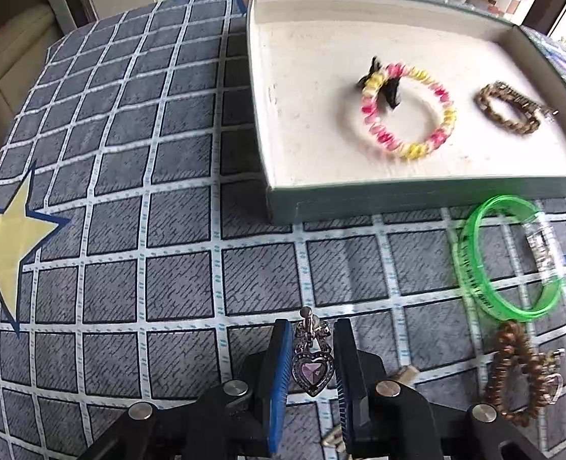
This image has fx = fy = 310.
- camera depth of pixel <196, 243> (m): 0.160
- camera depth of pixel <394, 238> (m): 0.158
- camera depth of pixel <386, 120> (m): 0.187
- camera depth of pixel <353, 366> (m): 0.087
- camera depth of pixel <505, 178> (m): 0.134
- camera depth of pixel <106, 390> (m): 0.130
